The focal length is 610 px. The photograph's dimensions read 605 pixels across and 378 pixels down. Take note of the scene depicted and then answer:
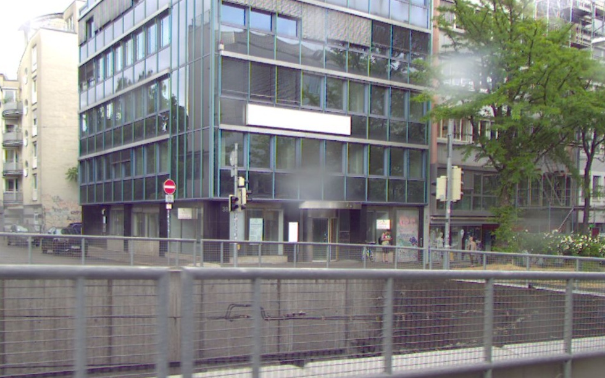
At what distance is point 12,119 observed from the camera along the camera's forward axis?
56259mm

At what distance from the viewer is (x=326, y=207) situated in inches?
1246

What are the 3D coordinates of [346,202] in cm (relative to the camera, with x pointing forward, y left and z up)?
(3346, -220, -72)

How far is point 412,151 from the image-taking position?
36.8 metres

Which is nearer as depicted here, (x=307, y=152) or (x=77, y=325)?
(x=77, y=325)

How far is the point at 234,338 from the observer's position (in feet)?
41.3

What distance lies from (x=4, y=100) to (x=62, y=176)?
10.9 m

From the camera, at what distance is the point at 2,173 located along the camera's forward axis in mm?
55620

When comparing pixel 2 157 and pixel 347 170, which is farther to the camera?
pixel 2 157

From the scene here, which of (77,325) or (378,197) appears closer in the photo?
(77,325)

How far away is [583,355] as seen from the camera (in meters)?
5.35

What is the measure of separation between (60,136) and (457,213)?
33.1 m

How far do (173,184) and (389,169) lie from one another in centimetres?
1642

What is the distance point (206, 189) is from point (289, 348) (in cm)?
1385

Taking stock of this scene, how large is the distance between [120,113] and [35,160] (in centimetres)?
2012

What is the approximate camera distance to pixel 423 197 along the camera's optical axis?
36.2m

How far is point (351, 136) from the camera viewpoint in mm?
32296

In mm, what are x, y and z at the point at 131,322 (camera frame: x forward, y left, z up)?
(11089, 3233, -2439)

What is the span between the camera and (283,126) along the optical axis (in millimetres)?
29286

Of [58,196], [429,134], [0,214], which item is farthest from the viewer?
[0,214]

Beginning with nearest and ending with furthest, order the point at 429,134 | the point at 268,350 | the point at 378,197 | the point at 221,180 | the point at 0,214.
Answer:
the point at 268,350 → the point at 221,180 → the point at 378,197 → the point at 429,134 → the point at 0,214

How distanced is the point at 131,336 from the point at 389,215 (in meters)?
25.2

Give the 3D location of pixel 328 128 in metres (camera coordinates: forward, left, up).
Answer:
(31.52, -1.19, 2.86)
